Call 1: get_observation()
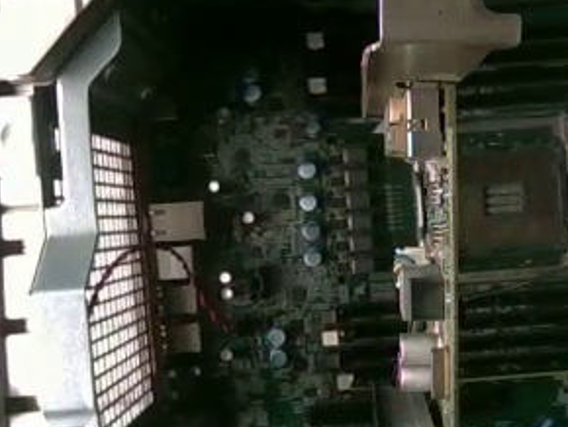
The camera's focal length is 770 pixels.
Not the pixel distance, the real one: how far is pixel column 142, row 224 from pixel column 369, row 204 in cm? 10.3 cm
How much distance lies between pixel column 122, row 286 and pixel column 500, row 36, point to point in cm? 21.3 cm
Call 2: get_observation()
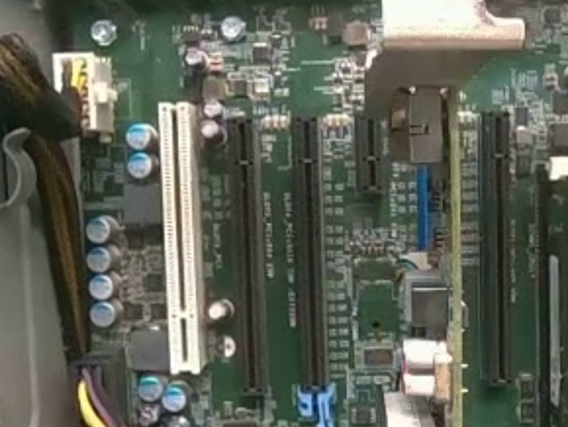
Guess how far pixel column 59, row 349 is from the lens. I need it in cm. 26.0 cm
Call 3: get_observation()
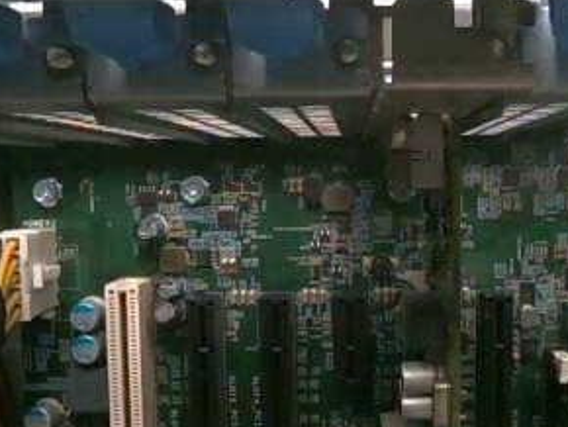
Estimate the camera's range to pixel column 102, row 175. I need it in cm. 22.6 cm
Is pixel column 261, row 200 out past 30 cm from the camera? No
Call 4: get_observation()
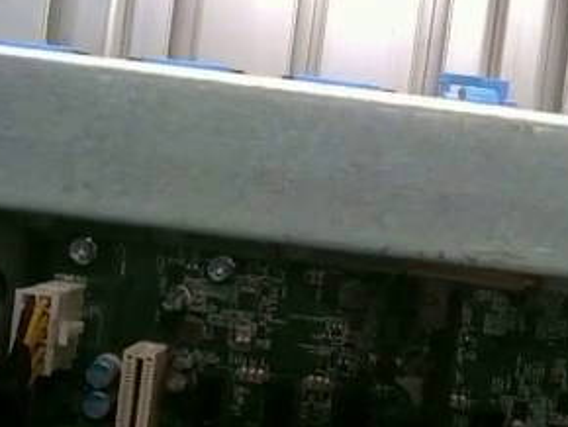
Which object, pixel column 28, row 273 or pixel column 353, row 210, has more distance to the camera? Pixel column 28, row 273
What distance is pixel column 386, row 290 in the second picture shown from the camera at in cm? 25.7 cm
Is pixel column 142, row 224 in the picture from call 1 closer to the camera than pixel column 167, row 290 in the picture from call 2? No
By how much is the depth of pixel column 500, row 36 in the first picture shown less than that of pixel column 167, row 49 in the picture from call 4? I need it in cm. 11.4 cm
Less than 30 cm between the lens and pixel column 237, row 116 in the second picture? Yes
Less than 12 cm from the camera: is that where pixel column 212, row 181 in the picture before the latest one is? No
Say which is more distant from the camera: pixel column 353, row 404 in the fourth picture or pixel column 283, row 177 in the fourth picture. Pixel column 353, row 404 in the fourth picture
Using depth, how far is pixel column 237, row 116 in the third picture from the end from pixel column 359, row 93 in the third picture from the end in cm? 4.1 cm
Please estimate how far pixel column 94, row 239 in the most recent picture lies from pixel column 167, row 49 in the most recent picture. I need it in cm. 6.3 cm
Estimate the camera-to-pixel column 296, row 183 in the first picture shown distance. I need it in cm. 37.0 cm
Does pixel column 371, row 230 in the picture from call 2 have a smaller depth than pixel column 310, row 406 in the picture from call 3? No
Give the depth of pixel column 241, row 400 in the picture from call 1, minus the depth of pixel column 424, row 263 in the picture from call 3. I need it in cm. 15.7 cm
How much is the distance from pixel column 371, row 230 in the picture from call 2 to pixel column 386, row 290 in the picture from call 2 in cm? 2.1 cm
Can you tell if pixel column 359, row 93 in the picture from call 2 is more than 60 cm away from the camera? No
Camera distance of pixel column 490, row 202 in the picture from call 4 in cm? 7.8 cm
